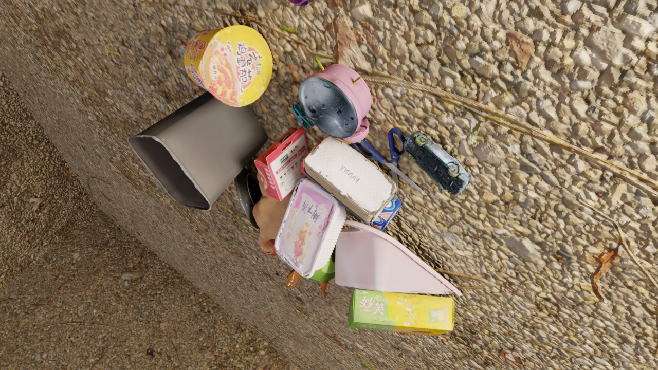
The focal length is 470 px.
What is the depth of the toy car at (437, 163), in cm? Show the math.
Opposite edges: (408, 136), (464, 189)
Actual size across the line of sight: about 12.1 cm
Apparent size = sqrt((464 - 408)^2 + (189 - 136)^2) = 77 px
Depth = focal length * actual size / apparent size = 470 * 12.1 / 77 = 73.9 cm
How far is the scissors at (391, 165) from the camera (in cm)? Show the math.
Opposite edges: (351, 143), (426, 195)
Actual size across the line of sight: about 16.0 cm
Apparent size = sqrt((426 - 351)^2 + (195 - 143)^2) = 91 px
Depth = focal length * actual size / apparent size = 470 * 16.0 / 91 = 82.6 cm
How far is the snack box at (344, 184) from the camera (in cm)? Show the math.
Opposite edges: (305, 158), (393, 217)
Actual size across the line of sight: about 20.8 cm
Apparent size = sqrt((393 - 305)^2 + (217 - 158)^2) = 106 px
Depth = focal length * actual size / apparent size = 470 * 20.8 / 106 = 92.2 cm
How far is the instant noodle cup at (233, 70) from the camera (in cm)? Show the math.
Opposite edges: (184, 65), (272, 65)
Actual size across the line of sight: about 15.9 cm
Apparent size = 272 - 184 = 88 px
Depth = focal length * actual size / apparent size = 470 * 15.9 / 88 = 84.9 cm
